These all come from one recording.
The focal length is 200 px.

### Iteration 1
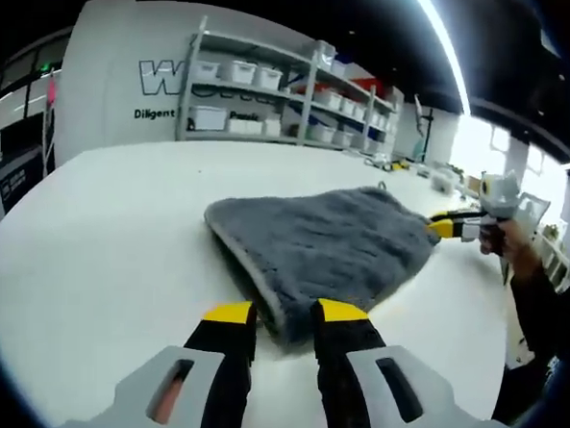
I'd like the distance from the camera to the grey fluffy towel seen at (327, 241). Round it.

about 18 centimeters


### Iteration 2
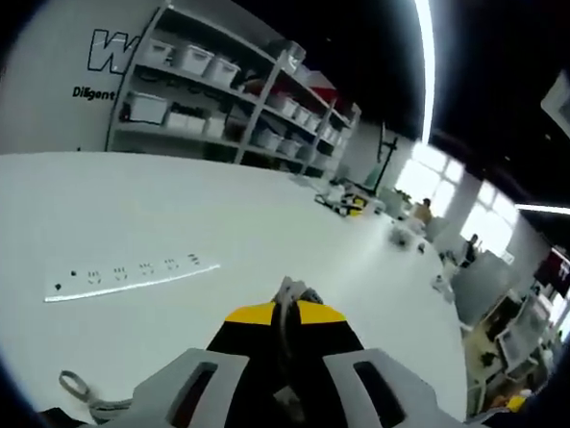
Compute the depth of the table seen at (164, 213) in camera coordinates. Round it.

about 38 centimeters

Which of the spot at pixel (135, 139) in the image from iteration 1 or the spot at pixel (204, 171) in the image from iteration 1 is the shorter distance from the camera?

the spot at pixel (204, 171) in the image from iteration 1


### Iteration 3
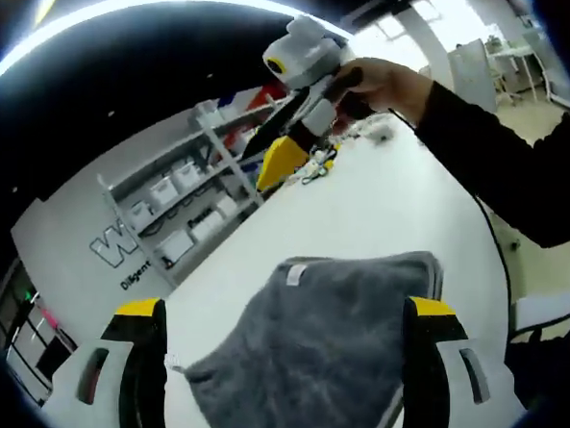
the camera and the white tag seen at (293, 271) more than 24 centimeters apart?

yes

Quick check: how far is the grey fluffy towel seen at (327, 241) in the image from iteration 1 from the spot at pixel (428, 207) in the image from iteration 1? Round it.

about 50 centimeters

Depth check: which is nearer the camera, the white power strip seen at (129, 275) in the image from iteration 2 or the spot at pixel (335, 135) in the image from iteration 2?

the white power strip seen at (129, 275) in the image from iteration 2


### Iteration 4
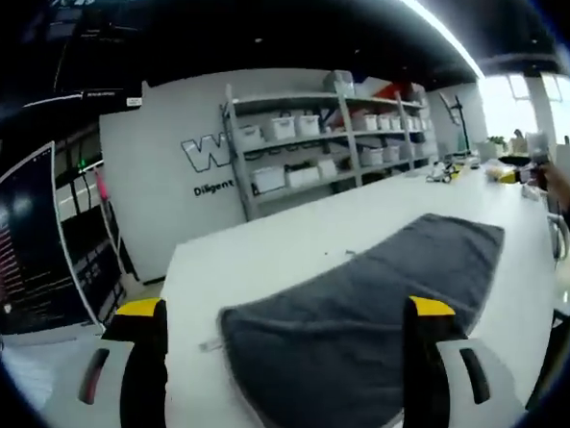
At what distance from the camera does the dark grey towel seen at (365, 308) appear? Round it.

about 30 centimeters

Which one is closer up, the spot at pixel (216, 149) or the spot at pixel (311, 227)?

the spot at pixel (311, 227)

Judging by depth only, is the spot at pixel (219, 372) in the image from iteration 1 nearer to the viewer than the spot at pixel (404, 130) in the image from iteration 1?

yes

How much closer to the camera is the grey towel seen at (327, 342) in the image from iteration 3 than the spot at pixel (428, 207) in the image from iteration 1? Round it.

27 centimeters

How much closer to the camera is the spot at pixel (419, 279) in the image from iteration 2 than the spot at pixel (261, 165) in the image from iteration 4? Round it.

219 centimeters

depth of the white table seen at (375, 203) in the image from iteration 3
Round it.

about 46 centimeters

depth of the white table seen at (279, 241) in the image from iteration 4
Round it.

about 70 centimeters

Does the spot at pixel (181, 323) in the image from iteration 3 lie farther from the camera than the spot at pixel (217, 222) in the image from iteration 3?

no

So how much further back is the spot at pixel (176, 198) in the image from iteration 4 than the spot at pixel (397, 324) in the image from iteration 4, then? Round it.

about 210 centimeters

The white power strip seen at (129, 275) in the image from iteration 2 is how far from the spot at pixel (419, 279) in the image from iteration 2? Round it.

about 82 centimeters

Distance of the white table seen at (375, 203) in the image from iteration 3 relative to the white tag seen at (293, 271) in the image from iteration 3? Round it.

about 25 centimeters

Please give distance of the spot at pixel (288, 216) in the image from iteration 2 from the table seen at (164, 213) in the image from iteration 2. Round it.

about 38 centimeters

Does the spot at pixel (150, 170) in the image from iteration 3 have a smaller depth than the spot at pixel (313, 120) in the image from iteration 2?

yes

